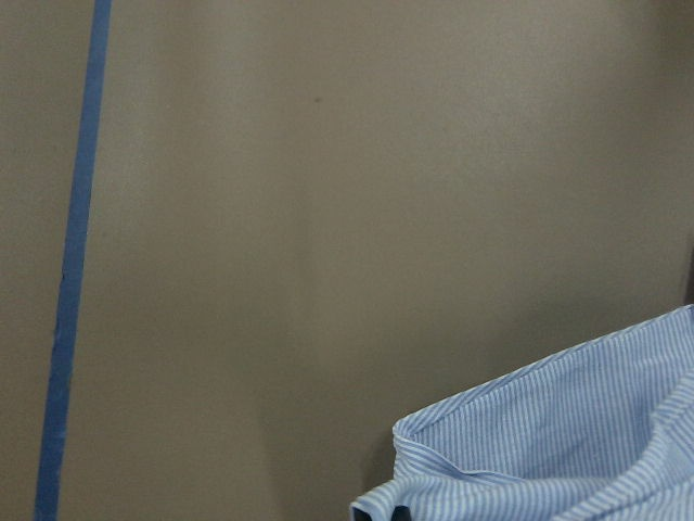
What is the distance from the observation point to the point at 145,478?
0.220m

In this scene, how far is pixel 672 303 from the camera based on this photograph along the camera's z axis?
0.251 meters

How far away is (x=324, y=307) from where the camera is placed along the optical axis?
0.244 meters

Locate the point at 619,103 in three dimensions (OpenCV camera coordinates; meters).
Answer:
(0.153, -0.090, 0.284)

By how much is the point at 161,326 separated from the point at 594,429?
20.6 centimetres

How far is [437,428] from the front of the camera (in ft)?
0.745

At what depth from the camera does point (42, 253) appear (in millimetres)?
243

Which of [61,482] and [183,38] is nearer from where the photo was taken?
[61,482]

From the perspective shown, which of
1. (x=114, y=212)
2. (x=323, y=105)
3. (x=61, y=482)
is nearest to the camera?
(x=61, y=482)

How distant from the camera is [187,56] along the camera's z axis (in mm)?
277

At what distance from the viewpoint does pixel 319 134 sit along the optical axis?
0.884 feet

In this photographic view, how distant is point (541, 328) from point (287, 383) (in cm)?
12.5

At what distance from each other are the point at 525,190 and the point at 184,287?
18.0 cm

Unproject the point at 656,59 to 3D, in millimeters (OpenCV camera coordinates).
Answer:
(181, -120, 294)

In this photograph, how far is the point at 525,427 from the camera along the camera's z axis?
22.9cm

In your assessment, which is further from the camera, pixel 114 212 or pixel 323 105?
pixel 323 105

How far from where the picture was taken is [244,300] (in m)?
0.243

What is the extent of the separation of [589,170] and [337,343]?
163 mm

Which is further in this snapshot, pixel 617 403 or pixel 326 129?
pixel 326 129

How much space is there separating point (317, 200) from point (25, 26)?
0.625 feet

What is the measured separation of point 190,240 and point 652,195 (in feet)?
0.792

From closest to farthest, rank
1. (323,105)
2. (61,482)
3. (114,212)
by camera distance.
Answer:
(61,482), (114,212), (323,105)

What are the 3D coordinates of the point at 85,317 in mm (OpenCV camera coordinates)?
(-123, 25, 237)
